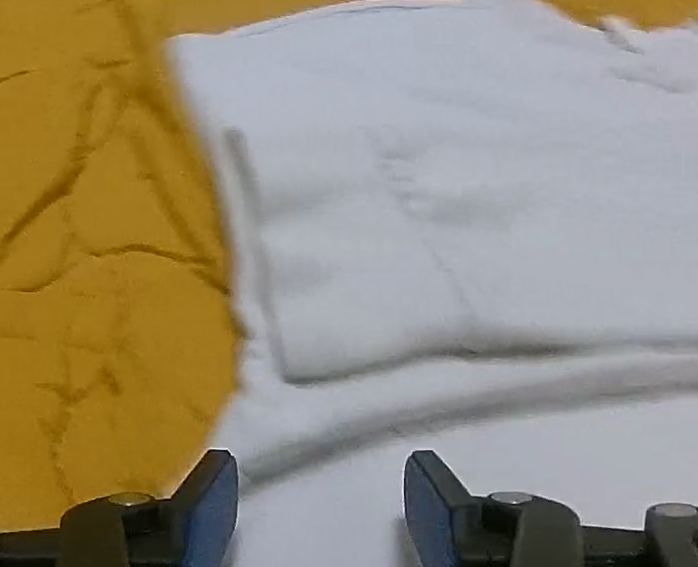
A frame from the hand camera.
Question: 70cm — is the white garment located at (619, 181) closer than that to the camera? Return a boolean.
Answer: True

